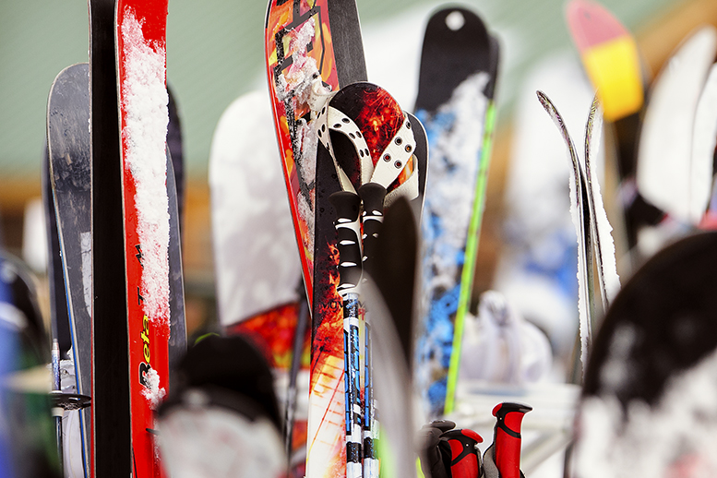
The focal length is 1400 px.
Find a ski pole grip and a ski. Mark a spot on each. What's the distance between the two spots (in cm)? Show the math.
Ski pole grip: pixel (348, 238), depth ~ 195.8 cm
Ski: pixel (452, 188), depth ~ 269.8 cm
Difference in the image plane ~ 9.9 cm
Depth difference = 269.8 - 195.8 = 74.0 cm
Distance = sqrt(difference in the image plane**2 + depth difference**2) = sqrt(9.9**2 + 74.0**2) = 74.7 cm
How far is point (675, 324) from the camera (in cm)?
178.3
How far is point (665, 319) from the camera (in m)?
1.781
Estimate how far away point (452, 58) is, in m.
2.719
